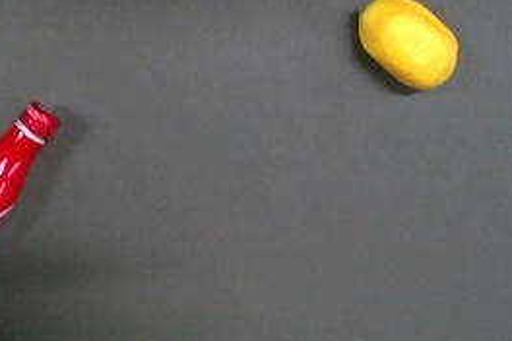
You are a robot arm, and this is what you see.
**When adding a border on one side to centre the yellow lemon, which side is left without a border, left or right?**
Left

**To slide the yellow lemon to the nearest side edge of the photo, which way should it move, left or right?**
Right

